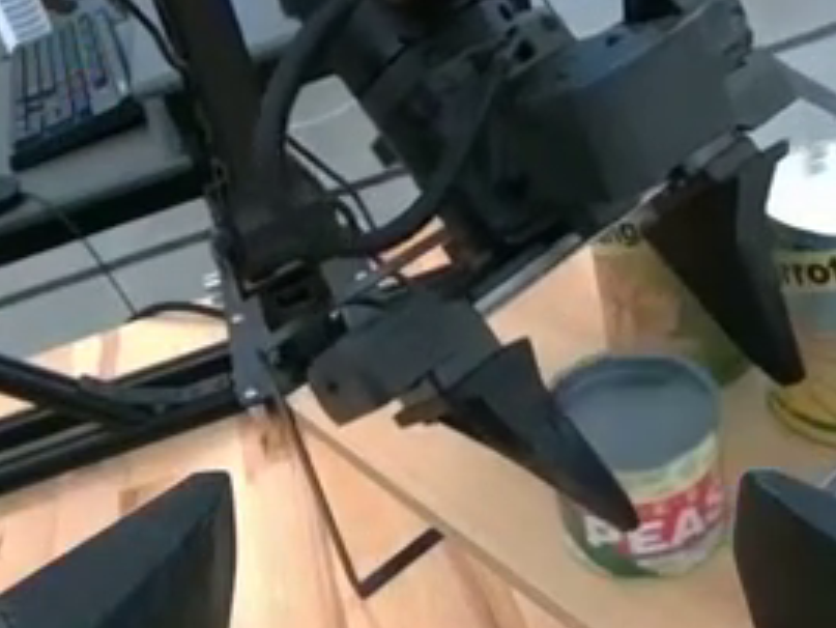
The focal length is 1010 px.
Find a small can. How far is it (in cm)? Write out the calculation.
Position in the image: (638, 402)
Edge pixels: (634, 357), (650, 574)
Size in pixels = √((650 - 634)² + (574 - 357)²) = 218 px
True size ≈ 8.0 cm
Depth = focal length · true size / size in pixels = 1010 · 8.0 / 218 = 37.1 cm
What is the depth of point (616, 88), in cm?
25.8
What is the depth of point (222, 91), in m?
0.61
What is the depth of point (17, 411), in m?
0.81
